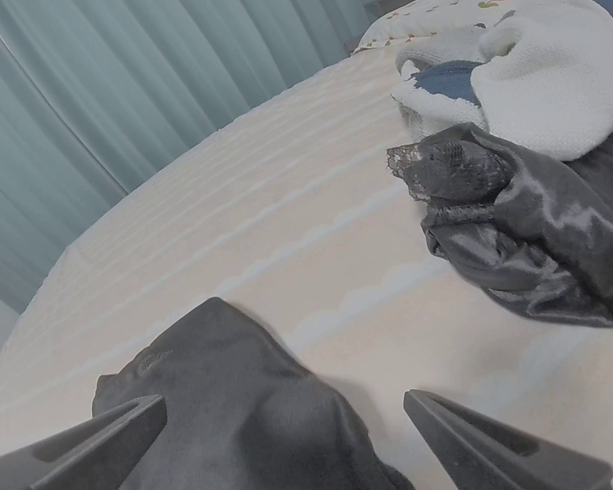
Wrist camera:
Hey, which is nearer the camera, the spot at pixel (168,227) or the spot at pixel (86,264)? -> spot at pixel (168,227)
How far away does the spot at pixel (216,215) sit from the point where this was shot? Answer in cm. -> 32.7
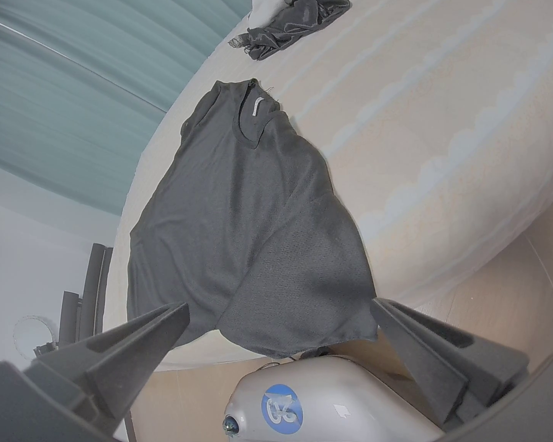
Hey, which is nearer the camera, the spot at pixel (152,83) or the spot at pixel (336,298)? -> spot at pixel (336,298)
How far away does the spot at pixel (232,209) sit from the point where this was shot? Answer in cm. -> 23.2
